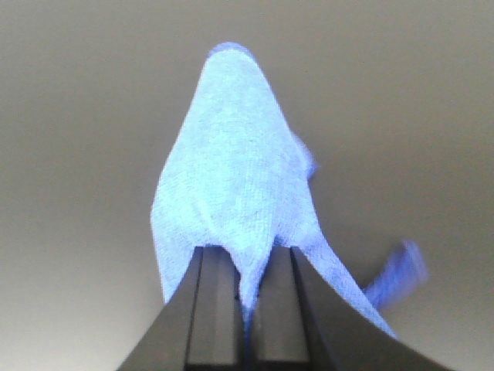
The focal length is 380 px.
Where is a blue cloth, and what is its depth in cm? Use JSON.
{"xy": [232, 191], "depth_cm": 11.6}
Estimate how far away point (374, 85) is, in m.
0.21
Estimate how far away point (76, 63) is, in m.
0.23
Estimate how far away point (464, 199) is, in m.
0.18
